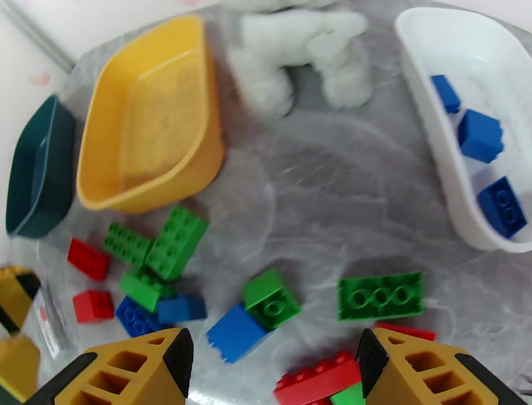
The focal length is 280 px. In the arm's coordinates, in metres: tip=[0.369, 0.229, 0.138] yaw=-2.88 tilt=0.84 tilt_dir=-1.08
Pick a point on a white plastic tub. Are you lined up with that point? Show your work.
White plastic tub: at (485, 59)
Spot straight below the gripper: (316, 318)
Offset right in the picture ≈ 0.236 m
Offset up in the picture ≈ 0.252 m
Picture right, in the arm's axes = (cos(yaw), sin(yaw)) = (cos(-2.88), sin(-2.88)) = (-0.966, -0.259)
Picture up, in the arm's axes = (-sin(yaw), cos(yaw)) = (0.259, -0.966)
Move = offset right * picture right + offset up * picture up = 0.236 * (-0.966, -0.259) + 0.252 * (0.259, -0.966) = (-0.163, -0.305) m
New position = tip + move = (0.369, 0.229) + (-0.163, -0.305) = (0.206, -0.076) m
Length of the move = sqrt((-0.163)^2 + (-0.305)^2) = 0.346 m
Lined up (within 0.02 m)? 0.346 >= 0.02, so no
